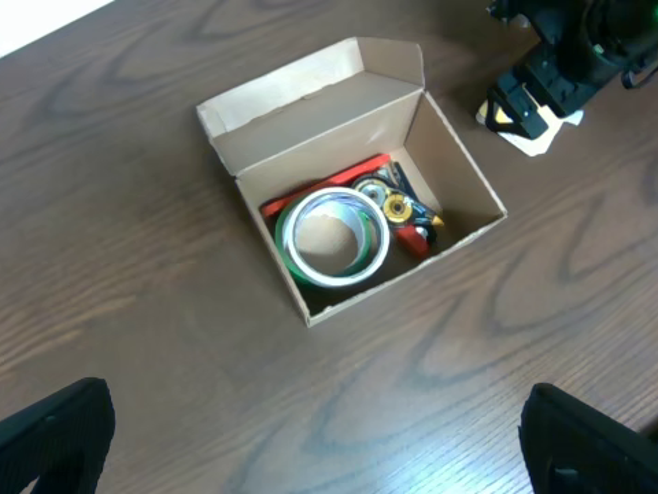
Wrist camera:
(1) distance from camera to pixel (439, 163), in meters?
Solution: 0.440
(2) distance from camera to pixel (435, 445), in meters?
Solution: 0.424
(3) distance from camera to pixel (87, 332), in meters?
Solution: 0.442
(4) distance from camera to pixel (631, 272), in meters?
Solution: 0.474
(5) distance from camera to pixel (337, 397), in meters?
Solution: 0.433
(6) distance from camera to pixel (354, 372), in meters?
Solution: 0.439
